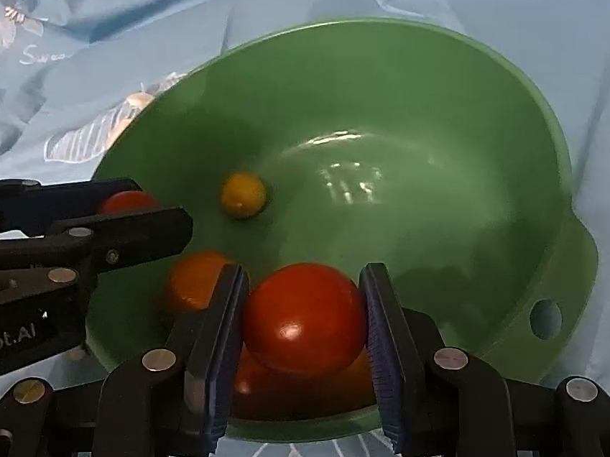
Is the small yellow fruit small enough across to fit a 4 cm opening? Answer yes or no.
yes
Depth comparison between the small yellow fruit and the bright red tomato located at (306, 314): which is farther? Answer in a sentence.
The small yellow fruit is farther.
What's the 3D distance the green bowl located at (401, 145) to the small yellow fruit located at (242, 193)? Answer in a sentence.
It's about 9.3 cm.
How far into the scene is the green bowl, counting from the camera? Tell me briefly.
Maybe 24.6 cm.
